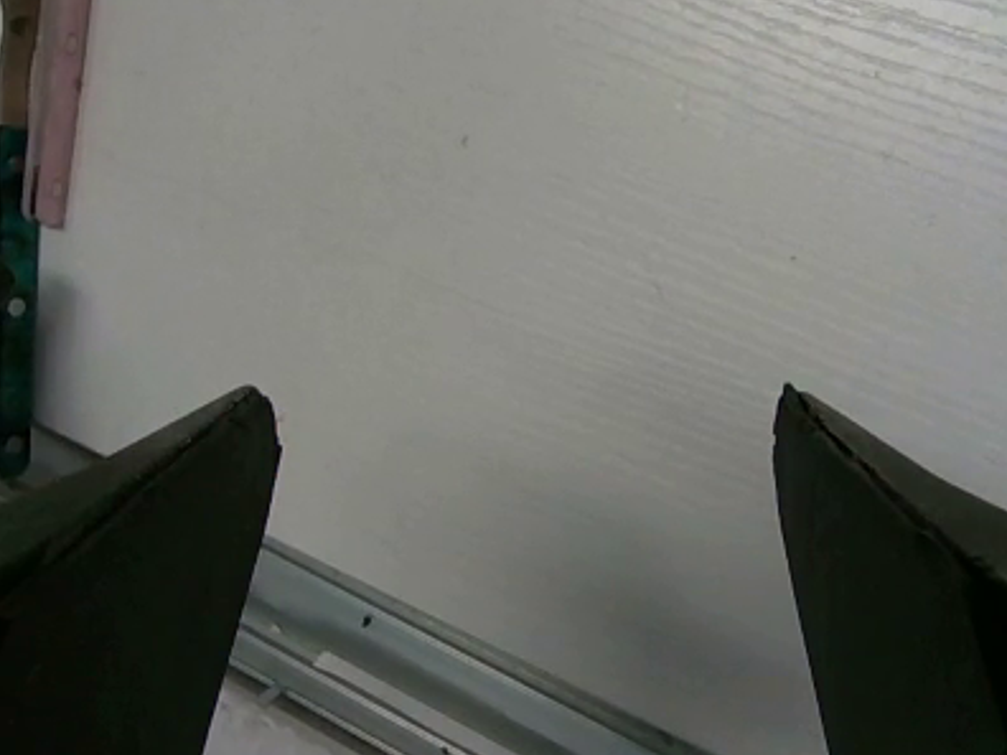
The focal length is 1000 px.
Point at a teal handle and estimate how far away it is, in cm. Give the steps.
Pixel: (13, 237)
Endpoints: (9, 479), (14, 125)
Span in pixels = sqrt((14 - 9)^2 + (479 - 125)^2) = 354 px
Real span ≈ 11.6 cm
Depth = focal length * real span / span in pixels = 1000 * 11.6 / 354 = 32.8 cm
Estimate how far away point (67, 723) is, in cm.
8.7
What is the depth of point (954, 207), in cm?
24.1
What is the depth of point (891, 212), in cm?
24.6
